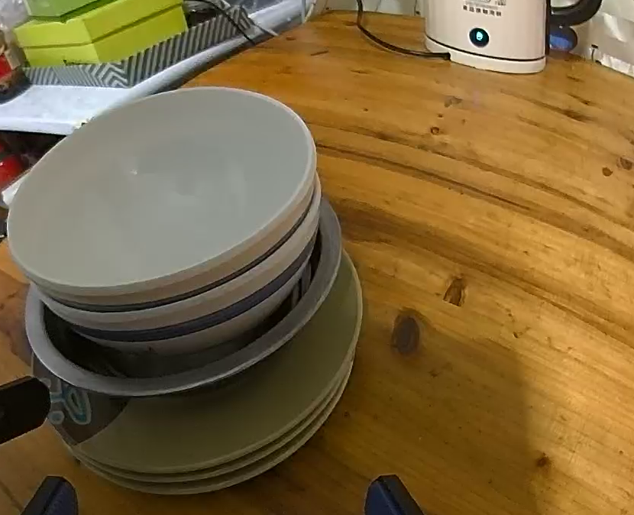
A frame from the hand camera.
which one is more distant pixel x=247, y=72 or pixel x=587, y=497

pixel x=247, y=72

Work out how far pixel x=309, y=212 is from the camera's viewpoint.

~14.9cm

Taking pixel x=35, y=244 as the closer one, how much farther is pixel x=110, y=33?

~36.5cm

